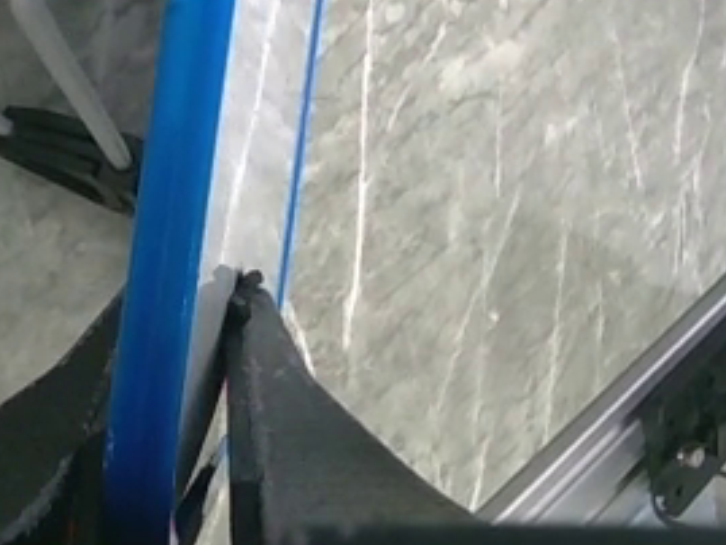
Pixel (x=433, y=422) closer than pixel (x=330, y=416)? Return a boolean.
false
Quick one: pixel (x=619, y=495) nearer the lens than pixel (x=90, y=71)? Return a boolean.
false
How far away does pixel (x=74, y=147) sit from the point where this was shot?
10.3 inches
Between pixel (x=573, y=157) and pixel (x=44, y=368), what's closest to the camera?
pixel (x=44, y=368)
